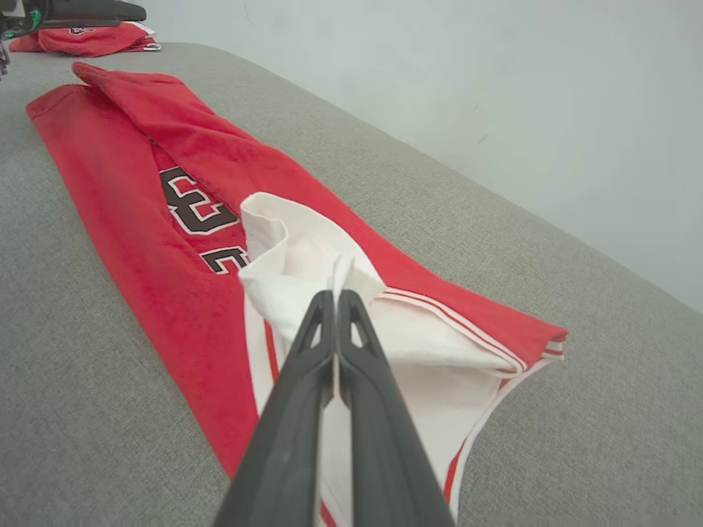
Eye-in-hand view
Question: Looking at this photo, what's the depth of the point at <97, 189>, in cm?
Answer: 23.8cm

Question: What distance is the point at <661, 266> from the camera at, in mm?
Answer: 482mm

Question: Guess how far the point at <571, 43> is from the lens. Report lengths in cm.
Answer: 44.7cm

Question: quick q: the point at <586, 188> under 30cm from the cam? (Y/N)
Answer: N

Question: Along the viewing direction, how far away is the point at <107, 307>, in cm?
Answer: 19.3cm

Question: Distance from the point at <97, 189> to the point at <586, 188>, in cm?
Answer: 57.0cm

